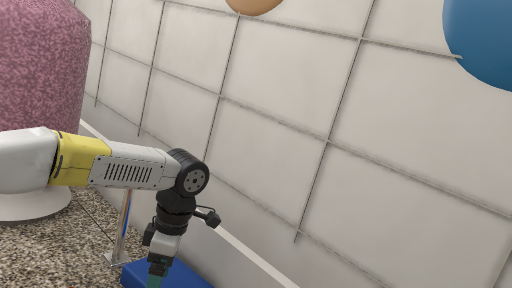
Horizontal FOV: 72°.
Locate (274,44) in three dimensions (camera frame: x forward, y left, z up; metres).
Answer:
(1.265, -0.066, 0.354)

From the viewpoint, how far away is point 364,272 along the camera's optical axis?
103.7 cm

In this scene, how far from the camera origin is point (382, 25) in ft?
3.305

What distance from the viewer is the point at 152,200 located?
1.057 meters

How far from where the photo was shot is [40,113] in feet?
3.018

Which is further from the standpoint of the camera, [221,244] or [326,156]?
[326,156]

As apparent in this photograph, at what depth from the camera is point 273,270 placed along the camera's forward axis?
2.559 feet

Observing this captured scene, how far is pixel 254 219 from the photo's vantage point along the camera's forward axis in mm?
1331

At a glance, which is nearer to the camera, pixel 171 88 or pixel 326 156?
pixel 326 156

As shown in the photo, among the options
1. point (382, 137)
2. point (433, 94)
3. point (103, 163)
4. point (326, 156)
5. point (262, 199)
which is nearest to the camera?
point (103, 163)

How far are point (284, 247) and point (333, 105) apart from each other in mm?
518

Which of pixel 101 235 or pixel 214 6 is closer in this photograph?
pixel 101 235

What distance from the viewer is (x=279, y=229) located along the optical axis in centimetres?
125.3

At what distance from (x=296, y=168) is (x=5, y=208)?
2.801 feet

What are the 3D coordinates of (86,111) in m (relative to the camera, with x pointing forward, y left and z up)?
(2.279, 1.088, 0.209)

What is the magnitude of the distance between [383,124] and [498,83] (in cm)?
28.5

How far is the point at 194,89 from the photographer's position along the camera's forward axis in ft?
5.120

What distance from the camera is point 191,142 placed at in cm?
157.6

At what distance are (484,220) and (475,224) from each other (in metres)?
0.022

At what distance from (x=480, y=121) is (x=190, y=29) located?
1192 millimetres

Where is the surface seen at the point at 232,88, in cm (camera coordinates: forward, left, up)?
(140.5, 9.3, 22.0)

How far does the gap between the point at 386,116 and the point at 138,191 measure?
776 millimetres

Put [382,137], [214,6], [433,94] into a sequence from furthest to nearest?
[214,6], [382,137], [433,94]
